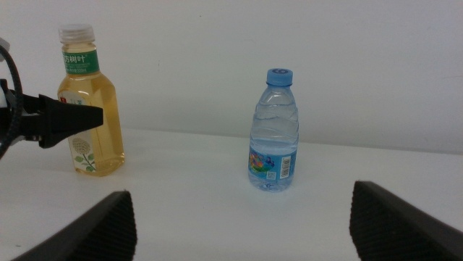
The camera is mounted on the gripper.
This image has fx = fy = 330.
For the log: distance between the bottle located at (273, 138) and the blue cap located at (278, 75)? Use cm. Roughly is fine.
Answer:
about 8 cm
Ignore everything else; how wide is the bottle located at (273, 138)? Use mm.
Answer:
about 65 mm
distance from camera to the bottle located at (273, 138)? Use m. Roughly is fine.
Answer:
about 0.44 m
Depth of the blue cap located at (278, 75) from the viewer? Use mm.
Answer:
about 423 mm
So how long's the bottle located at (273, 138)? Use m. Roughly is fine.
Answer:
about 0.17 m
